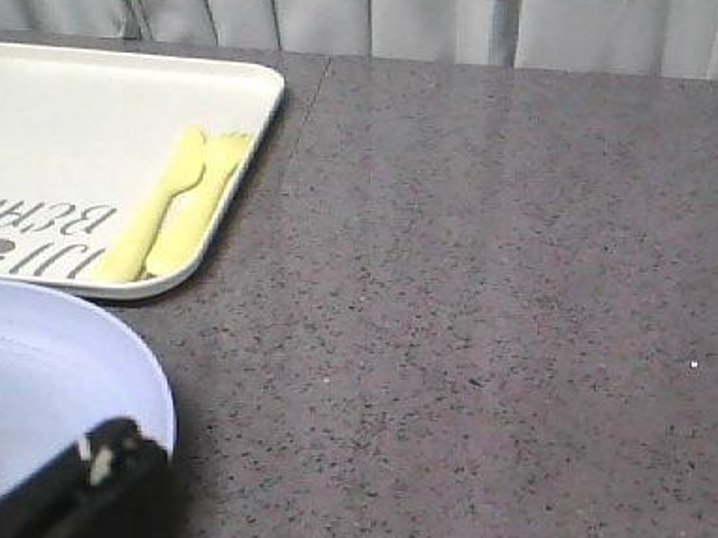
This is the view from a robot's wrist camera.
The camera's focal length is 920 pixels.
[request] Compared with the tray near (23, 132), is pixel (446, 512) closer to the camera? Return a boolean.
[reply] True
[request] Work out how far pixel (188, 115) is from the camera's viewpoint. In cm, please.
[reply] 62.7 cm
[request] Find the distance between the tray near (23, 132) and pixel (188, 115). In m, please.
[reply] 0.101 m
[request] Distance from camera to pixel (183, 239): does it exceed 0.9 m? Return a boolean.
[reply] False
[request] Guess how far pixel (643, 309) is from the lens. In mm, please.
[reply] 465 mm
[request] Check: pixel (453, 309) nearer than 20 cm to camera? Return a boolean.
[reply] False
